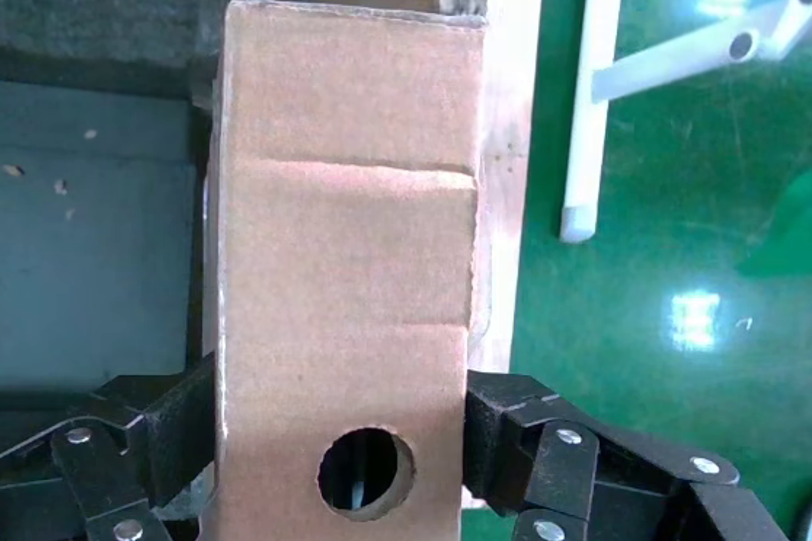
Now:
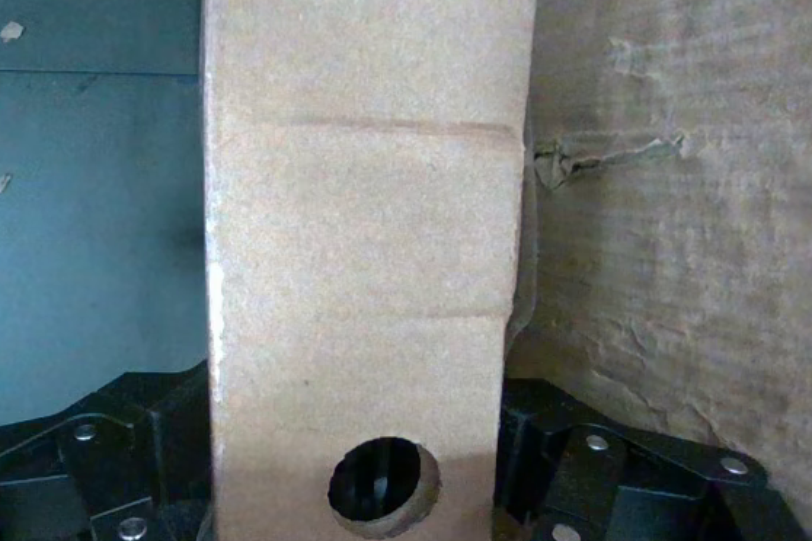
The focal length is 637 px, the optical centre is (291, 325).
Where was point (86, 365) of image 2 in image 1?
[106, 324]
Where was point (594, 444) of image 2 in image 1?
on the gripper
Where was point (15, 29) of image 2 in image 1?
[93, 133]
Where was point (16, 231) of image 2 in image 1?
[75, 240]
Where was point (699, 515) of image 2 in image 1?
on the gripper
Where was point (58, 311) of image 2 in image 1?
[93, 289]
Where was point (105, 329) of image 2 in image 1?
[119, 302]
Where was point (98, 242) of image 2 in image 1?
[120, 250]
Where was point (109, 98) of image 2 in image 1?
[135, 170]
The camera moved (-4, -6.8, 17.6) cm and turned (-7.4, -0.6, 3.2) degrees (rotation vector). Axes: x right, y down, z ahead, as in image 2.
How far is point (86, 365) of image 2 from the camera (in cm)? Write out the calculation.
In image 1: (106, 324)
Lens distortion: small
Corrected for the turn = (106, 324) rotated by (7.4, 0.6, -3.2) degrees = (110, 252)
Shift in y = 252 − 365 = -113 px
Pixels from centre = 252 − 325 = -73 px
Depth = (focal length × move down − pixels from centre × move ahead) ÷ shift = (637 × (-6.8) − (-73) × 17.6) ÷ (-113) = (-4331.6 − (-1284.8)) ÷ (-113) = -3046.8 ÷ (-113) = 27.0 cm
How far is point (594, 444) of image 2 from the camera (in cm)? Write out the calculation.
In image 1: it moves with the camera, so can't triangulate
Estimated depth ≈ 11.0 cm
